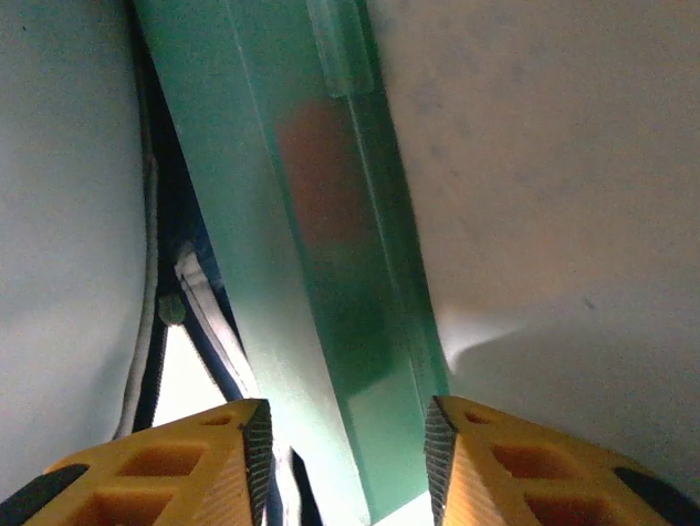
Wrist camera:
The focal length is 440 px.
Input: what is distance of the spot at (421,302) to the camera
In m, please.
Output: Approx. 0.092 m.
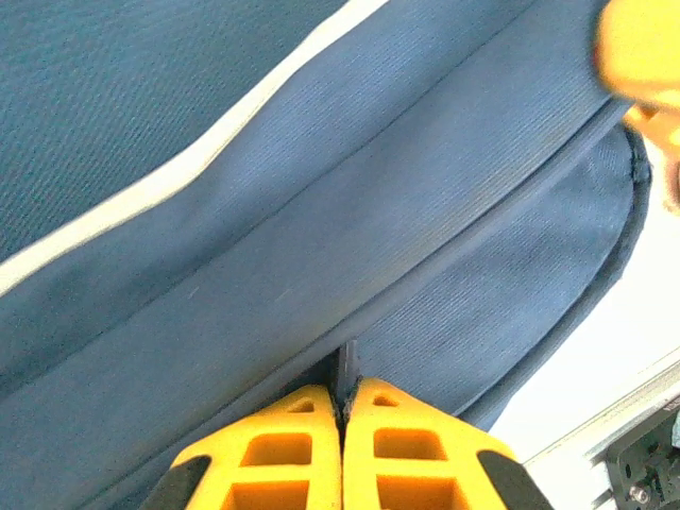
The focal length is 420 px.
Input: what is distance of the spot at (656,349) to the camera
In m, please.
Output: Approx. 0.359 m.
